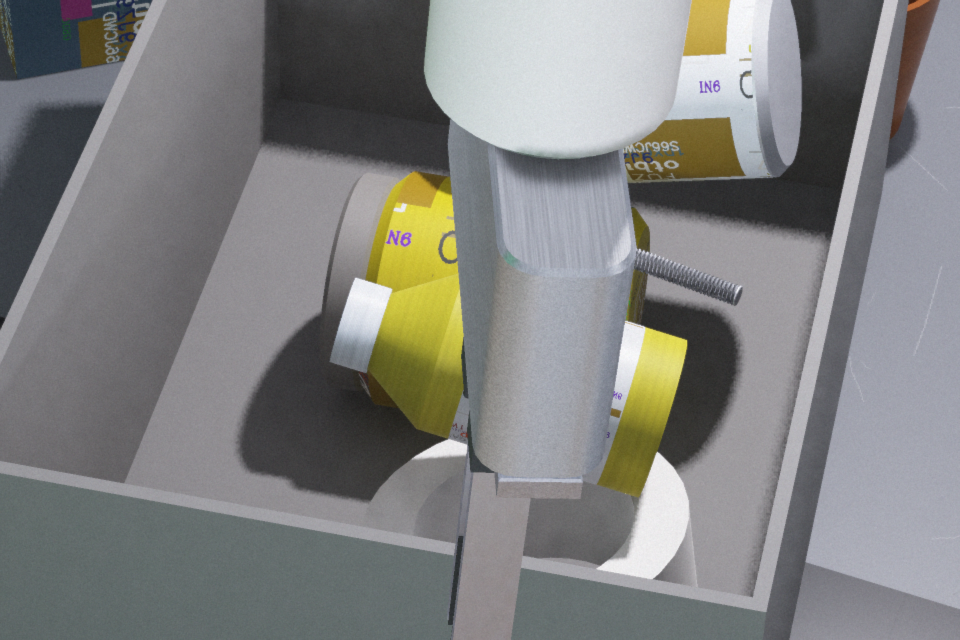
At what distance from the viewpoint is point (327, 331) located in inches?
49.43

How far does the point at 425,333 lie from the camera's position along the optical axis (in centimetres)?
113.3

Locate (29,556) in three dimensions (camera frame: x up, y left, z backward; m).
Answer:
(-0.075, 0.143, -1.077)

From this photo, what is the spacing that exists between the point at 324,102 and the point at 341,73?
1.9 centimetres

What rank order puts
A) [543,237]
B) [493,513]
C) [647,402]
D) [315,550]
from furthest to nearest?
1. [647,402]
2. [315,550]
3. [493,513]
4. [543,237]

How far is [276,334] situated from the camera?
133.3 cm

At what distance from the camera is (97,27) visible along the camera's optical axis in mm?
1436

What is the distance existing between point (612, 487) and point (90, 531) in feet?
0.619

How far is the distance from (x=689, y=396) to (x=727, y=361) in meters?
0.025

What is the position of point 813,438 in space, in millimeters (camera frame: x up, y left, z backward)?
(-40, -112, -1142)

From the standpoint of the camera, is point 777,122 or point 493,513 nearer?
point 493,513

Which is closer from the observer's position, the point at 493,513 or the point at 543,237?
the point at 543,237

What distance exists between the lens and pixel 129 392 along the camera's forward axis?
4.133 feet

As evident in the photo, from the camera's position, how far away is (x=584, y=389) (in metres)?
0.692

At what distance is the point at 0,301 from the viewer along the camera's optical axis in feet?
4.423

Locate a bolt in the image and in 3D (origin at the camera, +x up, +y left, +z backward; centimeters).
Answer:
(687, 277), at (1.5, -7.5, -122.2)

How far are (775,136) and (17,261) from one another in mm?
325

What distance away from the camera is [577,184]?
2.258ft
